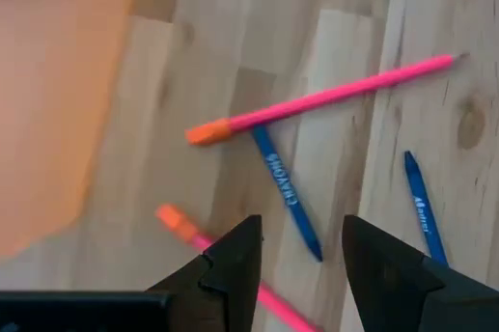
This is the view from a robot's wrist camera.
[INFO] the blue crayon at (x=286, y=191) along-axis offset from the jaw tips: 7 cm
